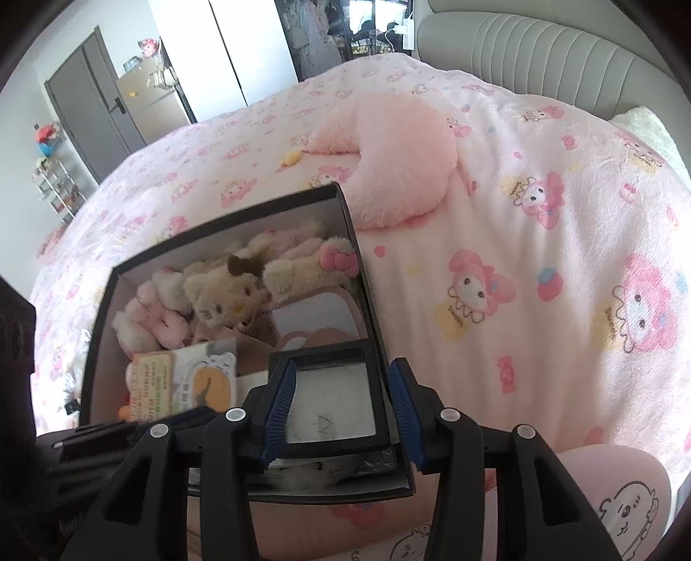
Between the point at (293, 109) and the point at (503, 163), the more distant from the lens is the point at (293, 109).
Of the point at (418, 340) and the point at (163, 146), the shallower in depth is the point at (418, 340).
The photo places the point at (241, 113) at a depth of 83 cm.
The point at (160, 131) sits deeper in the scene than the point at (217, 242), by 118 cm.
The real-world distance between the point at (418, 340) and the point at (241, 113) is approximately 109 cm.
